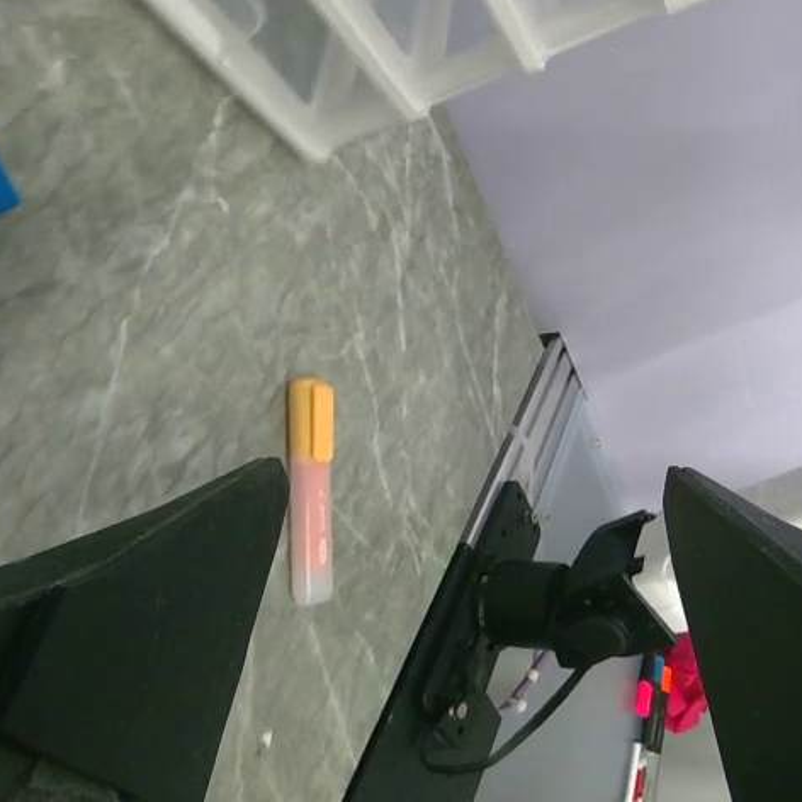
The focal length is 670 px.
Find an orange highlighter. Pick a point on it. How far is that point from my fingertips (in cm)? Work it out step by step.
Where the fingertips would meet: at (472, 477), depth ≈ 14.9 cm
Orange highlighter: at (310, 398), depth ≈ 35.1 cm
Ahead = object depth − fingertip depth = 35.1 − 14.9 = 20.2 cm
Right of the fingertips ≈ -9.4 cm
Down from the fingertips ≈ -1.8 cm
Total distance = √(ahead² + right² + down²) = √(20.2² + (-9.4)² + (-1.8)²) = 22.4 cm
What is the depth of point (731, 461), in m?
0.73
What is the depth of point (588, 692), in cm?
67.3
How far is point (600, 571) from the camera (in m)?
0.43
